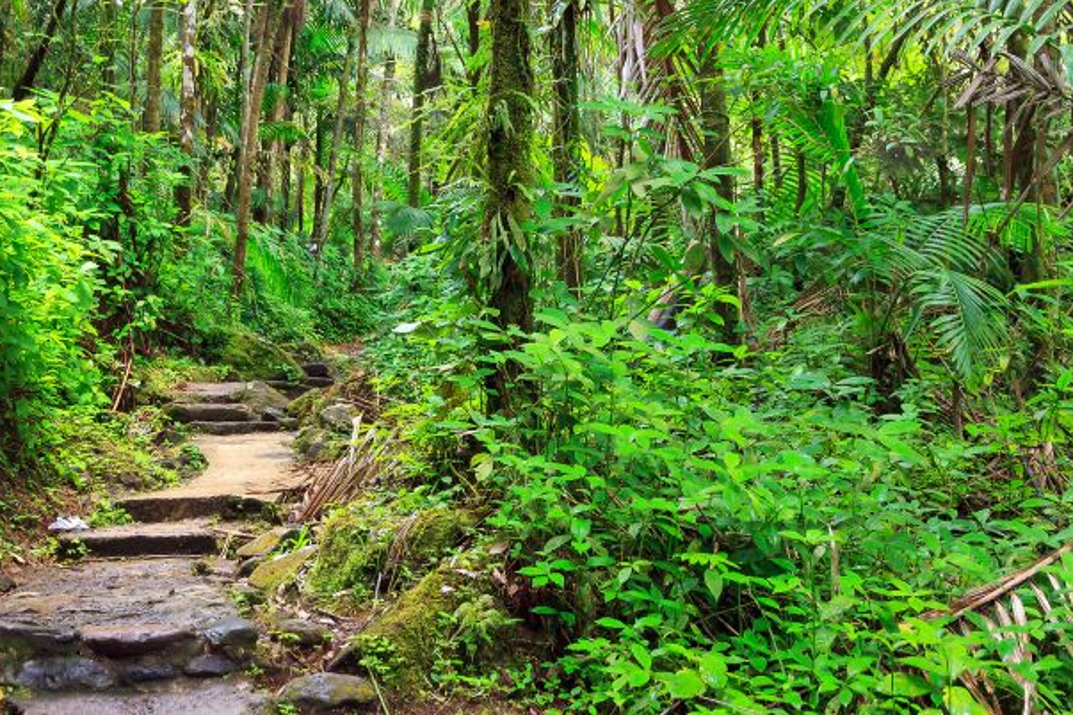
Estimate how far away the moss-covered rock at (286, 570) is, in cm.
465.6
